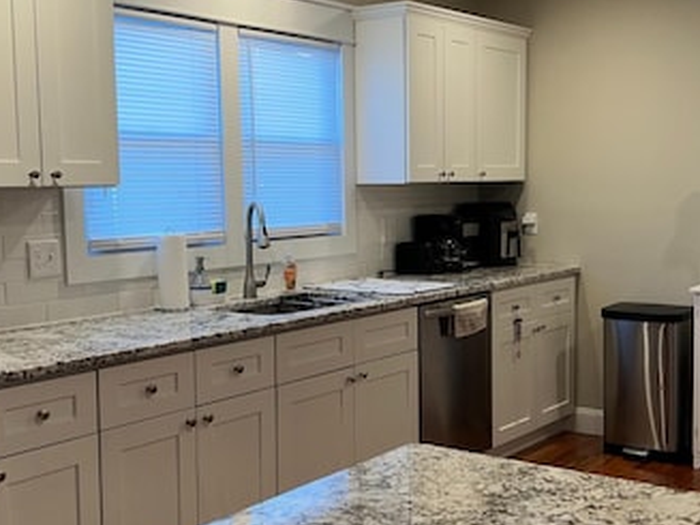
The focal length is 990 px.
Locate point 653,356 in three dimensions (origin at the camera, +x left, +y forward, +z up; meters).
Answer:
(-1.52, 4.91, -0.47)

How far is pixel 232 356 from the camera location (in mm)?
3359

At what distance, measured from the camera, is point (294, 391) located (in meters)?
3.63

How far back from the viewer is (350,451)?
3915mm

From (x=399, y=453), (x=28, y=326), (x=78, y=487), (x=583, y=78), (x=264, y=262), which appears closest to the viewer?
(x=399, y=453)

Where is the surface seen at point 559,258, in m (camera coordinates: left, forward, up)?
(-1.19, 5.60, 0.02)

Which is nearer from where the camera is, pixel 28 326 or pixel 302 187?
pixel 28 326

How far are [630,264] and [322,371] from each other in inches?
90.3

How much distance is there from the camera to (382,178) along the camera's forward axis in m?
4.86

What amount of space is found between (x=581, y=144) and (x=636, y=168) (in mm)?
357

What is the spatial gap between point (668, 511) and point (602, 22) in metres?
4.25

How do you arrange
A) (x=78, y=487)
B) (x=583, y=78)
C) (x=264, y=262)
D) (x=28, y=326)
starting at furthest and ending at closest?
(x=583, y=78) → (x=264, y=262) → (x=28, y=326) → (x=78, y=487)

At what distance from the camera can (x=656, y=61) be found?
5.18m

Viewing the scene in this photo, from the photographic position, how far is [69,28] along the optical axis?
323 cm

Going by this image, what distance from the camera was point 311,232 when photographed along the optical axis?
184 inches

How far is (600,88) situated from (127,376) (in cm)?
337

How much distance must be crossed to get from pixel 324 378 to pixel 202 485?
2.25 ft

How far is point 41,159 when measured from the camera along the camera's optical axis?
10.4 ft

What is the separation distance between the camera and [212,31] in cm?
412

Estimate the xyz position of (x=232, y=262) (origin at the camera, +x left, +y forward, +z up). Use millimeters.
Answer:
(500, 4258, -1)

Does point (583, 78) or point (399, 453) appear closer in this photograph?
point (399, 453)

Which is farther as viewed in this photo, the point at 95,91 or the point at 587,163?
the point at 587,163

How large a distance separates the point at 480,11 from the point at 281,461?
3191 millimetres
